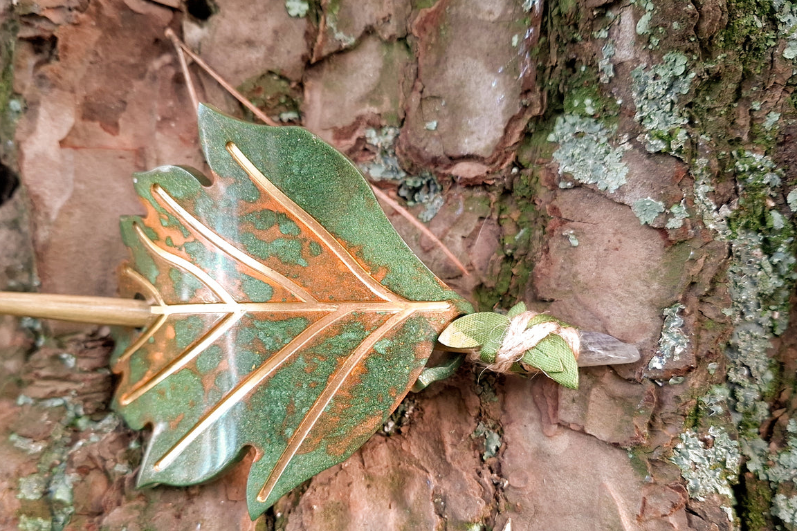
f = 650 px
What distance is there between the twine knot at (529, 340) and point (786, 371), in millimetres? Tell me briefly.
It comes to 59 mm.
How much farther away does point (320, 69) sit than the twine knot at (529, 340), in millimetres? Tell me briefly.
by 48 mm
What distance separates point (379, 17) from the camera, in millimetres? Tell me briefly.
Roughly 188 mm from the viewpoint.
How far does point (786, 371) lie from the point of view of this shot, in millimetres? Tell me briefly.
Close to 149 mm.
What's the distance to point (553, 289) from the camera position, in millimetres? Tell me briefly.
It's 165 mm away.
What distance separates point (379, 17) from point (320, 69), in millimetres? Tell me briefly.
About 22 mm.
